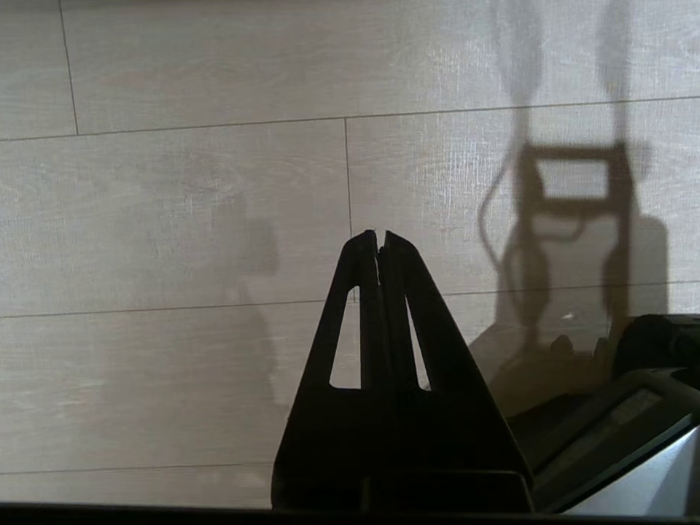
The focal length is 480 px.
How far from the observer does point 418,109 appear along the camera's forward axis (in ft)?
1.64

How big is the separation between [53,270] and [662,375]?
596 millimetres

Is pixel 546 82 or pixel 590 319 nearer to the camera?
pixel 546 82

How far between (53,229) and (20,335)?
0.14 meters

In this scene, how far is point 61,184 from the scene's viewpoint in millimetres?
509

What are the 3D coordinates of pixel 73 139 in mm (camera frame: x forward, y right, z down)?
(501, -298, -132)

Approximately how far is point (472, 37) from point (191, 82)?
293 millimetres

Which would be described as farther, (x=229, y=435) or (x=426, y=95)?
(x=229, y=435)

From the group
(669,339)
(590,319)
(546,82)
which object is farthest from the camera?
(590,319)

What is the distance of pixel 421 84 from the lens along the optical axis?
1.621 ft

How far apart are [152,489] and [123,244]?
30.3cm

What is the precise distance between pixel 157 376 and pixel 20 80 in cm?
35.3

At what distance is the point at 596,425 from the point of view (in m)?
0.35

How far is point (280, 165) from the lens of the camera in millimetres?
507

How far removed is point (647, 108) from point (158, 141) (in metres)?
0.51

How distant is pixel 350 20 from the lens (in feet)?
1.58

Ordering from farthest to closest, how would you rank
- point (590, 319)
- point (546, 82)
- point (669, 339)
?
point (590, 319), point (546, 82), point (669, 339)

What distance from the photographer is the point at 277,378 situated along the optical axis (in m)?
0.55

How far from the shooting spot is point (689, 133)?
0.50 meters

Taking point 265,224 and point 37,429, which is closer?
point 265,224

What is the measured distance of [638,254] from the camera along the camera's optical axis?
0.53 meters

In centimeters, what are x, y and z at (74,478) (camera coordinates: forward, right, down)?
(57.1, -34.1, 26.8)

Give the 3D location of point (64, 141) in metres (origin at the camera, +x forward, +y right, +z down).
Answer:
(0.501, -0.308, -0.131)
